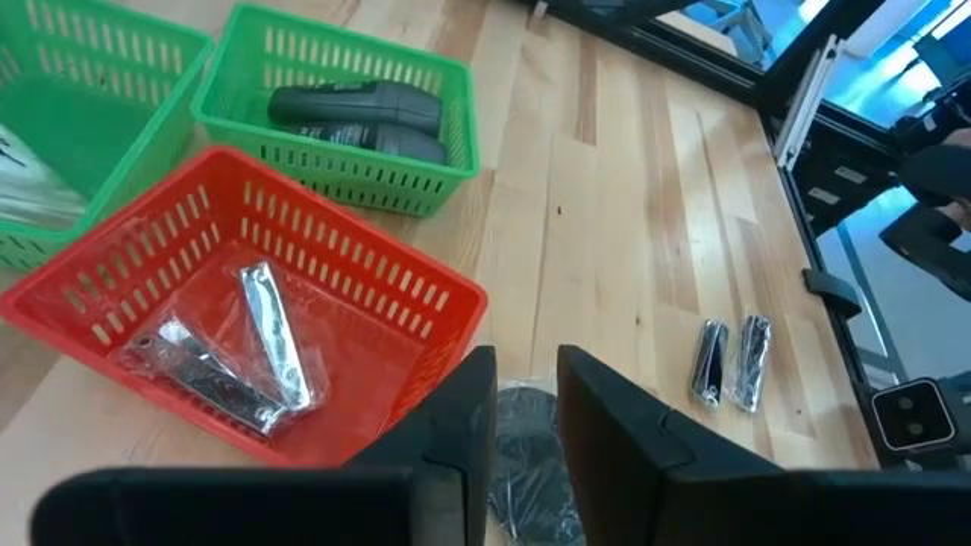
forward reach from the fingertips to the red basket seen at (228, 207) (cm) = 15.1
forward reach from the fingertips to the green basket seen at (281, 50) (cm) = 25.6
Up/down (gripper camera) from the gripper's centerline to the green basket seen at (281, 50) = up
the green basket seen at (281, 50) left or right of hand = left
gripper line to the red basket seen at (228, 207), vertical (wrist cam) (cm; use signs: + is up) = +0.4
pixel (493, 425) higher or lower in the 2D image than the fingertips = lower
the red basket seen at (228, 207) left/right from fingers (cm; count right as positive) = -14.4
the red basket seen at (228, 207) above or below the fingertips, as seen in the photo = above
